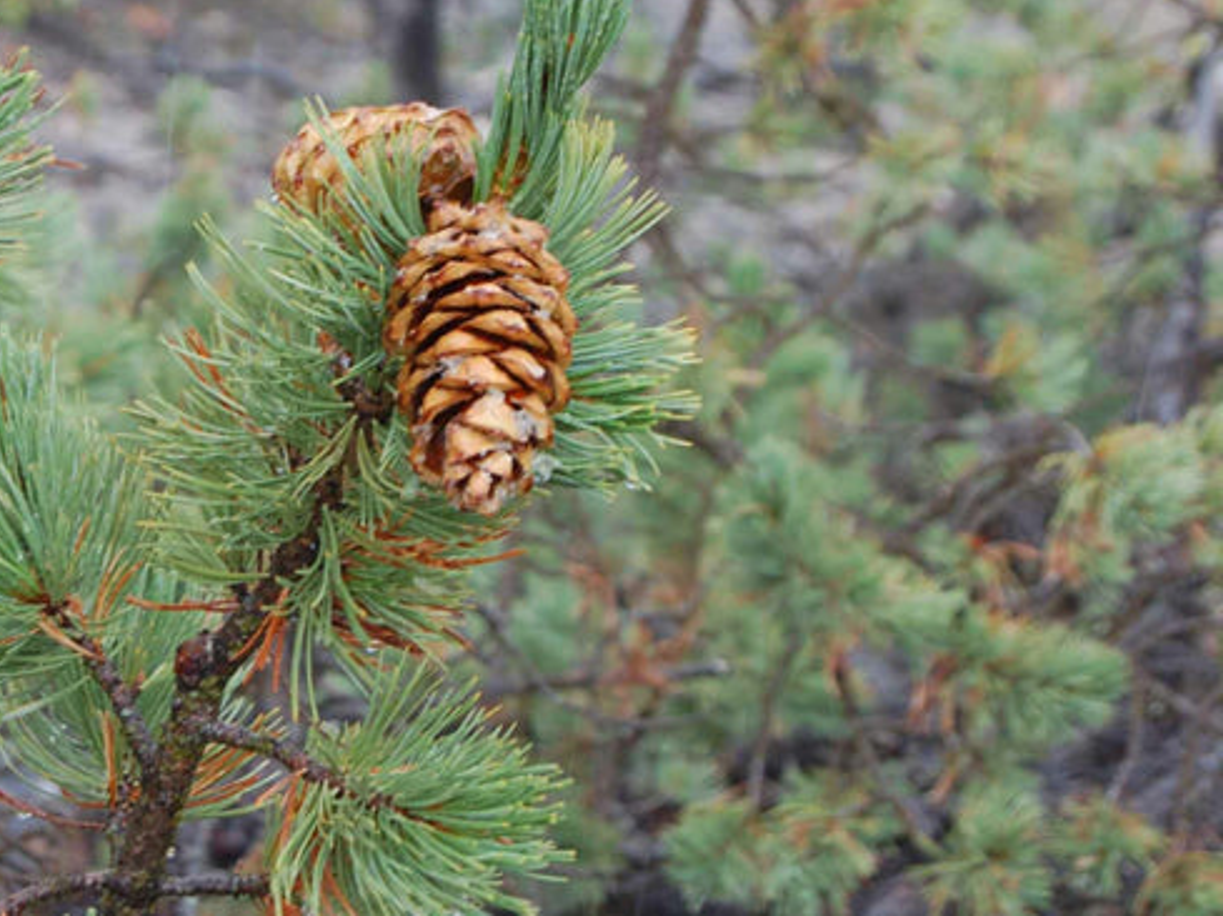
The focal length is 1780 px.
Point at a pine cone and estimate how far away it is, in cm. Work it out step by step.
Location: (481, 351)
Edges: (481, 203), (483, 514)
Size in the image = √((483 - 481)² + (514 - 203)²) = 311 px
Physical size ≈ 6.9 cm
Depth = focal length · physical size / size in the image = 1780 · 6.9 / 311 = 39.5 cm
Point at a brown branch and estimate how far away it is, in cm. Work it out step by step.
Location: (121, 702)
Edges: (86, 634), (153, 767)
Size in the image = √((153 - 86)² + (767 - 634)²) = 149 px
Physical size ≈ 3.8 cm
Depth = focal length · physical size / size in the image = 1780 · 3.8 / 149 = 45.4 cm
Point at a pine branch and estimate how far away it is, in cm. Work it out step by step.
Location: (276, 752)
Edges: (208, 724), (351, 789)
Size in the image = √((351 - 208)² + (789 - 724)²) = 157 px
Physical size ≈ 3.9 cm
Depth = focal length · physical size / size in the image = 1780 · 3.9 / 157 = 44.2 cm
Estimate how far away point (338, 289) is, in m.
0.41
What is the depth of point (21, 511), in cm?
43.6
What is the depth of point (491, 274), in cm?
39.7
